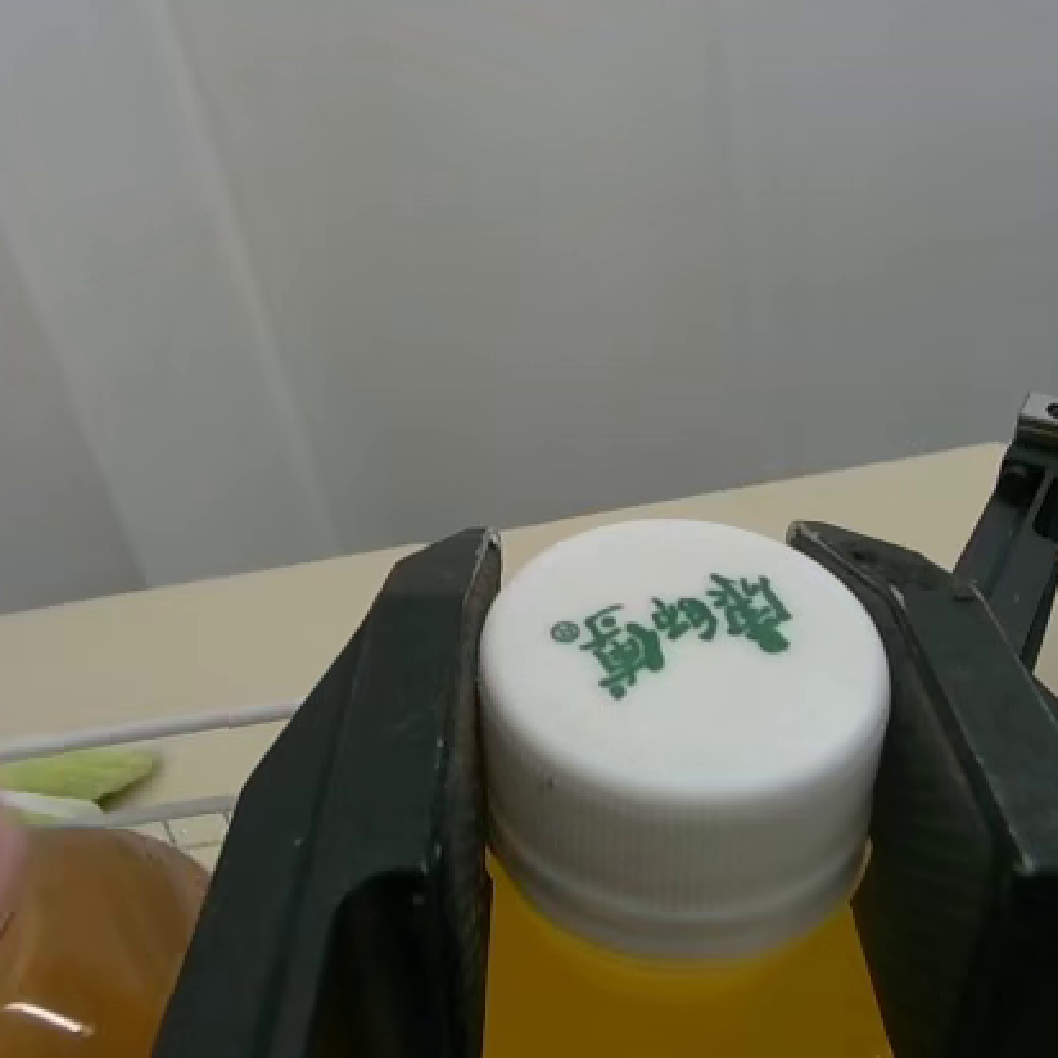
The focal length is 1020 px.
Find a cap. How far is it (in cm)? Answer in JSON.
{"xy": [686, 684], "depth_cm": 7.2}
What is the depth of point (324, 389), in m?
0.85
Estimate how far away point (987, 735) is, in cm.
6.4
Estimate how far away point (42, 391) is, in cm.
78.3
